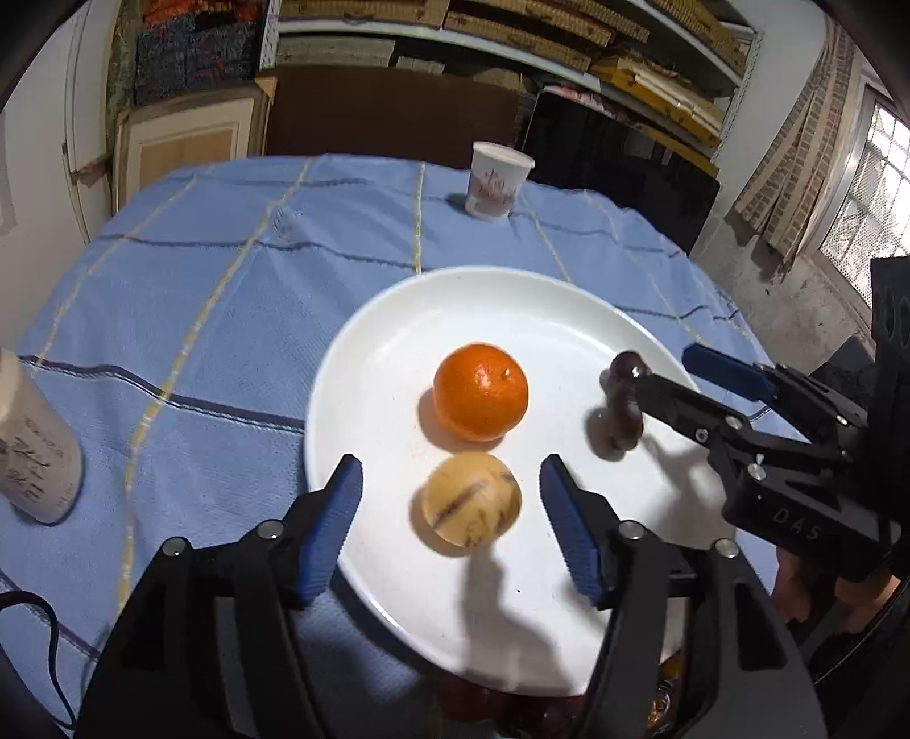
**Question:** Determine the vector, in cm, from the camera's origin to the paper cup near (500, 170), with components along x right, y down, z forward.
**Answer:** (5.4, -21.8, 32.6)

